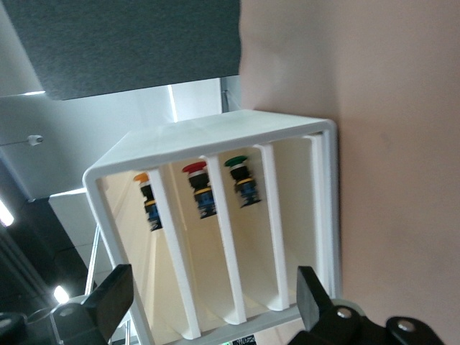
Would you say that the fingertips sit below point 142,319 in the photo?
No.
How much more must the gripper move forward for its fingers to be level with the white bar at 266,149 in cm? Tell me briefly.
About 17.2 cm.
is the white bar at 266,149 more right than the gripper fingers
yes
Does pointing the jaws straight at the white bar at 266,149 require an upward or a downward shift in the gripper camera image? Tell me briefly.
Up, as the camera sees it.
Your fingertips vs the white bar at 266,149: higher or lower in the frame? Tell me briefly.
The fingertips are lower in the frame.
